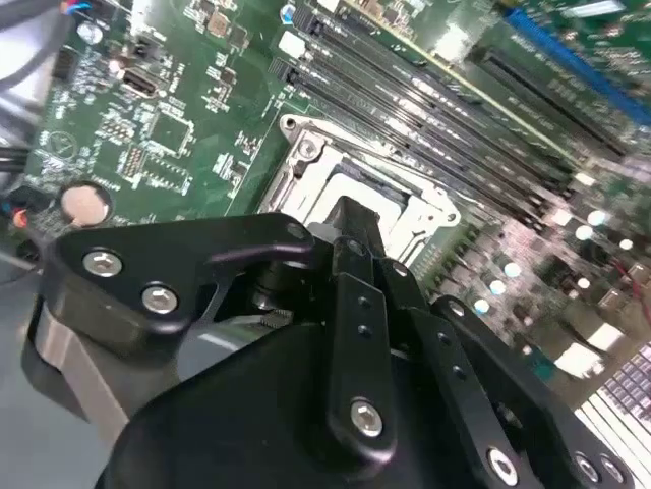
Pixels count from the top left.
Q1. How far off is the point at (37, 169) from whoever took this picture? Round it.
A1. about 0.18 m

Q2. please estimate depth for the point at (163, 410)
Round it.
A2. about 0.06 m

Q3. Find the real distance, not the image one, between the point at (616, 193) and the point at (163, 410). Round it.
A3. about 0.24 m

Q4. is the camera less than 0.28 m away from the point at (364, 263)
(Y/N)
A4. Y

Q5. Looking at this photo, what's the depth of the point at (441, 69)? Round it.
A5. about 0.18 m

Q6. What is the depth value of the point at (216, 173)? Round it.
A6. about 0.19 m

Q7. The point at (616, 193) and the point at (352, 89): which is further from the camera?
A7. the point at (616, 193)

